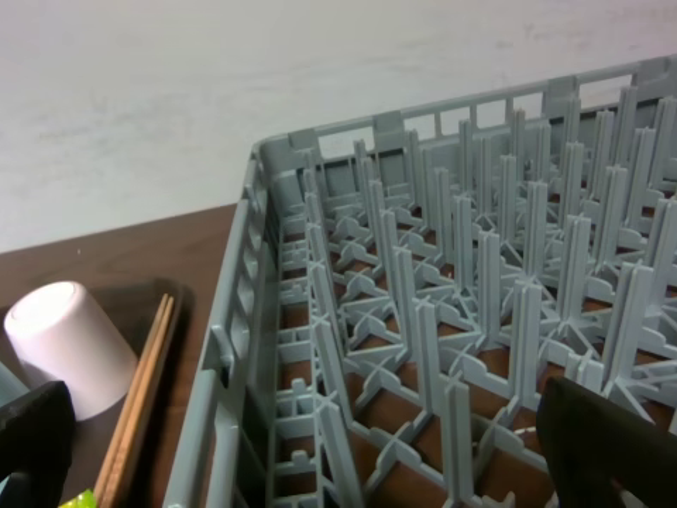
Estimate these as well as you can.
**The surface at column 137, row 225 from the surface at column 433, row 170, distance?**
About 38.8 centimetres.

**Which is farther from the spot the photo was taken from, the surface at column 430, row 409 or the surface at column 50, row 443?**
The surface at column 430, row 409.

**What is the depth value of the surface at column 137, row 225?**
About 59.4 centimetres.

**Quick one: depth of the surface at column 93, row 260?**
About 53.2 centimetres.

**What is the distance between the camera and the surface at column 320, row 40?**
About 52.4 centimetres.

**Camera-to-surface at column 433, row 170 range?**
About 46.6 centimetres.

